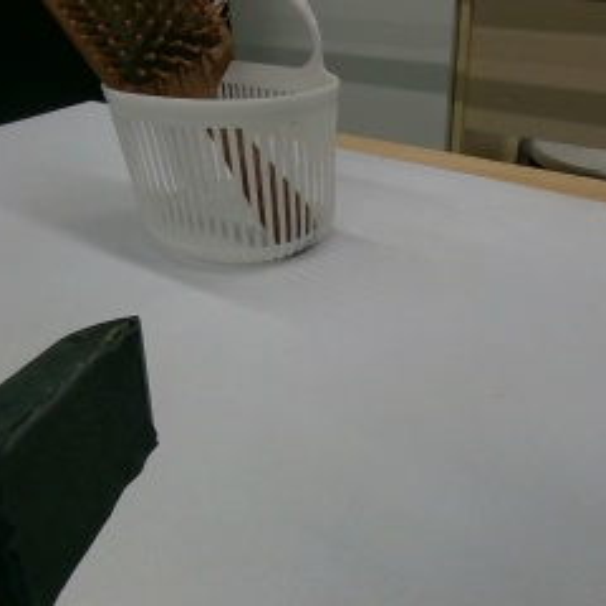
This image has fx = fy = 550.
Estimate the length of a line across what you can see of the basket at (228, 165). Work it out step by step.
Actual span: about 12.6 cm
Edges: (132, 185), (336, 111)
Span in the image = sqrt((336 - 132)^2 + (185 - 111)^2) = 217 px
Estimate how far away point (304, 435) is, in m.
0.21
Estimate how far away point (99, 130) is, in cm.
56.3
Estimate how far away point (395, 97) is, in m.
1.52
